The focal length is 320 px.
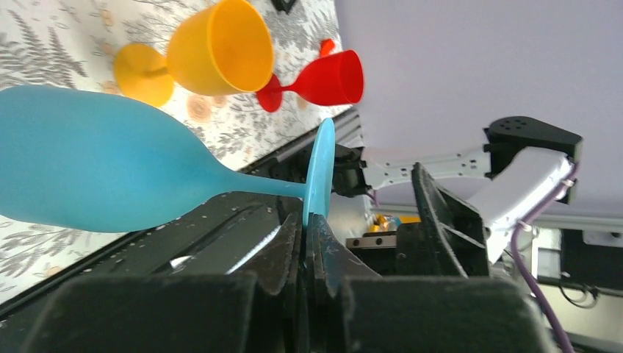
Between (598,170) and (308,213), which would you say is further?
(598,170)

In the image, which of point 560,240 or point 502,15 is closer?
point 502,15

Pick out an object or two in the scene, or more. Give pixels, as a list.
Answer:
- blue wine glass (95,162)

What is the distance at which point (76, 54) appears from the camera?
0.318 m

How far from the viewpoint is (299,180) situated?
62.9cm

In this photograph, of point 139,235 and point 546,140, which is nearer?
point 139,235

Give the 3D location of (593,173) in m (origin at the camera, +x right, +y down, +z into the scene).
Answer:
(0.602, -0.014, 0.671)

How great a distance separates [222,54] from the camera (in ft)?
1.112

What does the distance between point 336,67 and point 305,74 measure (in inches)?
2.45

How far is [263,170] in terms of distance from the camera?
557 mm

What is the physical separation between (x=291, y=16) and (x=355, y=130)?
0.350 meters

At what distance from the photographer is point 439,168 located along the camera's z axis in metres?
0.497

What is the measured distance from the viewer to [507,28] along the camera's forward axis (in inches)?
25.25

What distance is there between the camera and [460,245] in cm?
19.7

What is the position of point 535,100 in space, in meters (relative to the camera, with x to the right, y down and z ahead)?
(0.477, -0.170, 0.668)

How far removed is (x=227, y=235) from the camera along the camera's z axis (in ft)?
1.589

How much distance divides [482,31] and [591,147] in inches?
13.16

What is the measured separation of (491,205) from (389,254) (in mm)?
184
